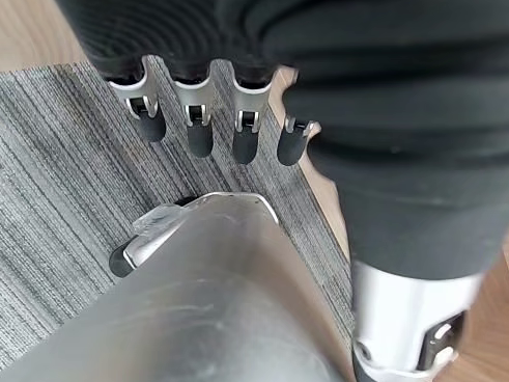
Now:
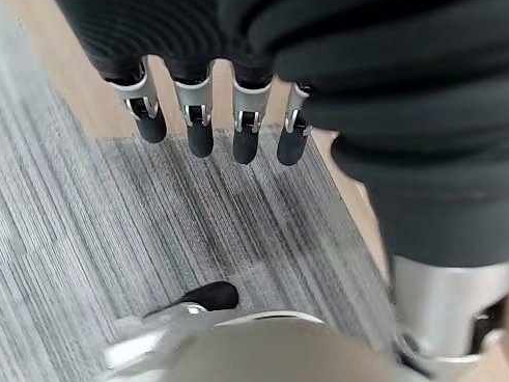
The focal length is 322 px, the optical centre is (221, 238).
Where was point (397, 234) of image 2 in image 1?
on the gripper
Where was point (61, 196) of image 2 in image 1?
out of view
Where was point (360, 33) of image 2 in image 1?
on the gripper
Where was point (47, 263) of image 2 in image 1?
out of view
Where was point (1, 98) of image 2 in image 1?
out of view
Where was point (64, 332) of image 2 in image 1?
out of view
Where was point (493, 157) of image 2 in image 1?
on the gripper
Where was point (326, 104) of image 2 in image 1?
on the gripper
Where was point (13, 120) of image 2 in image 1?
out of view
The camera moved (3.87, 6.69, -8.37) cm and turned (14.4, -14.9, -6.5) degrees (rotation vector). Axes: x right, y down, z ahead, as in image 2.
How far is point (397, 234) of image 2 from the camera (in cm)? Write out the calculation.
Same point in image 1: it moves with the camera, so can't triangulate
Depth ≈ 6.1 cm
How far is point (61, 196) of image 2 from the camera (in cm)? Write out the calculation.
Same point in image 1: out of view, so can't triangulate
Depth ≈ 59.0 cm
